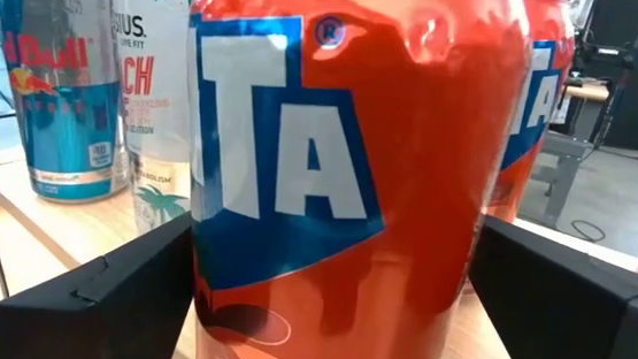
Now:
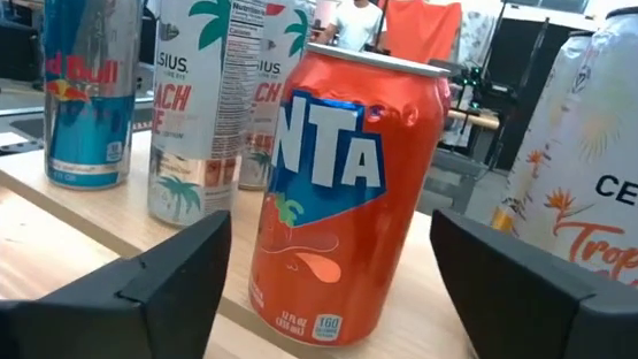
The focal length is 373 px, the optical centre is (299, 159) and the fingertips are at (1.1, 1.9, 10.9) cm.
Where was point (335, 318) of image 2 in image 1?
out of view
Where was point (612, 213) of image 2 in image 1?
out of view
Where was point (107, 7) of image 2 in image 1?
out of view
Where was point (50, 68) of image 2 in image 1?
[7, 55]
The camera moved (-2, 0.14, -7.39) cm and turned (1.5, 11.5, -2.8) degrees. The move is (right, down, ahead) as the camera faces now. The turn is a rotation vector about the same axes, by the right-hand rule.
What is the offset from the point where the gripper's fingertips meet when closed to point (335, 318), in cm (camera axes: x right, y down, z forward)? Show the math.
Match in image 1: out of view, so can't triangulate
Depth by eye ~ 15.2 cm
Right of the camera = (x - centre x) * depth / focal length = (335 - 299) * 15.2 / 373 = 1.5 cm
Down from the camera = (y - centre y) * depth / focal length = (318 - 159) * 15.2 / 373 = 6.5 cm
Offset = (right, down, depth) - fingertips = (1.5, 6.5, 15.2) - (1.1, 1.9, 10.9) = (0.4, 4.6, 4.3) cm
Is that point where the fingertips would close? no
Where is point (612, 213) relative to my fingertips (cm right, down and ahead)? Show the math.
Match in image 1: out of view, so can't triangulate
Depth by eye ~ 12.6 cm
Right of the camera = (x - centre x) * depth / focal length = (612 - 299) * 12.6 / 373 = 10.6 cm
Down from the camera = (y - centre y) * depth / focal length = (213 - 159) * 12.6 / 373 = 1.8 cm
Offset = (right, down, depth) - fingertips = (10.6, 1.8, 12.6) - (1.1, 1.9, 10.9) = (9.5, -0.1, 1.7) cm
Is that point where the fingertips would close? no
